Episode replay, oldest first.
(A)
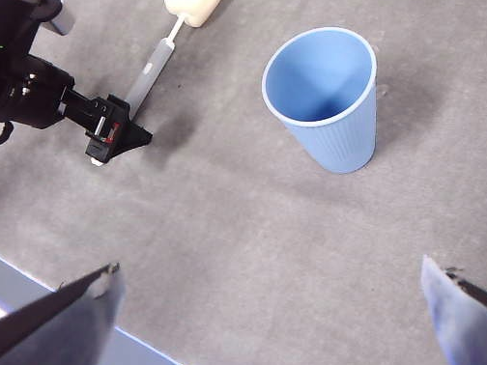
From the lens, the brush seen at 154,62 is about 51.5 cm away.
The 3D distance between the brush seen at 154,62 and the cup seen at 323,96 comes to 23.5 cm.
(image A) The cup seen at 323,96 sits 36.6 cm from the camera.
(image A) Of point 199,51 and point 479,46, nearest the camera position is point 479,46.
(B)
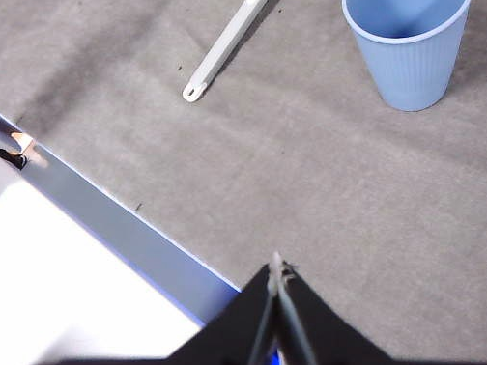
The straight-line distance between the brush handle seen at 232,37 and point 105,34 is 17.8 cm.
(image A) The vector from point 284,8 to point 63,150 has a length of 30.1 cm.
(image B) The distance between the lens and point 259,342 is 9.3 cm.
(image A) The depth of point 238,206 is 41.0 cm.
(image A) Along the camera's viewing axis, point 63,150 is 52.6 cm out.
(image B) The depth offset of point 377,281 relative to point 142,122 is -14.5 cm.
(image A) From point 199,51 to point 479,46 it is 29.4 cm.
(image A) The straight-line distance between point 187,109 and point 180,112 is 0.9 cm.
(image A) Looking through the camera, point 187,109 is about 48.2 cm away.
